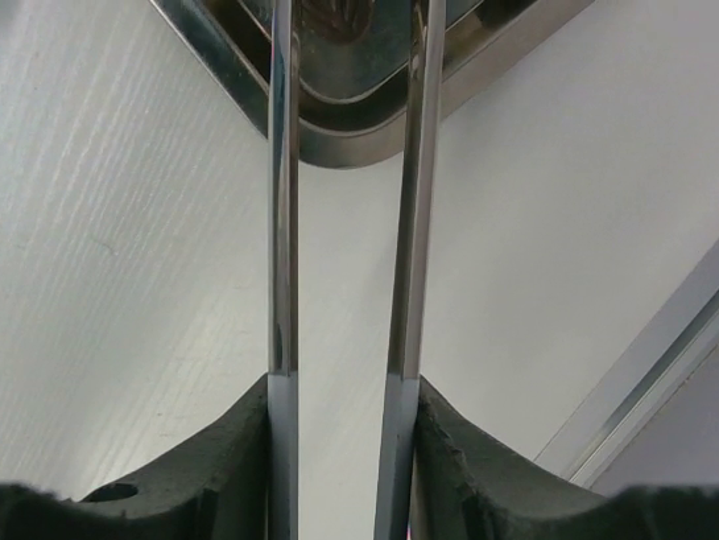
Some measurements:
Left or right of the gripper: the metal tweezers? Reply in plain English.
=> Left.
